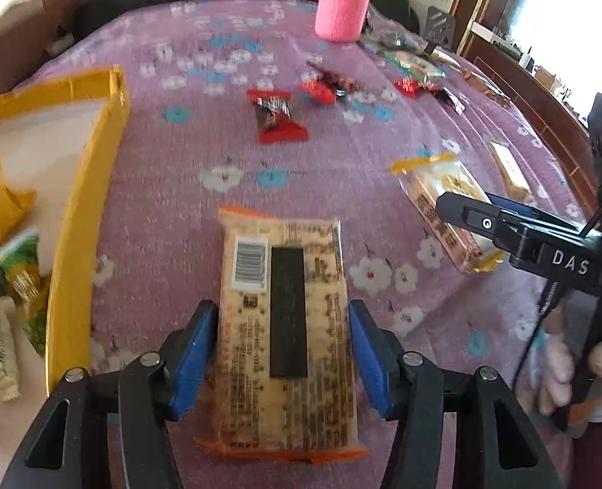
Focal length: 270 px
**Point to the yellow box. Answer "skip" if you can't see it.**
<86, 192>

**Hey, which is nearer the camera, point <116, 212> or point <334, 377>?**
point <334, 377>

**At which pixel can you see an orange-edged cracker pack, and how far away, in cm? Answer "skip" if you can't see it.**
<286, 326>, 11cm

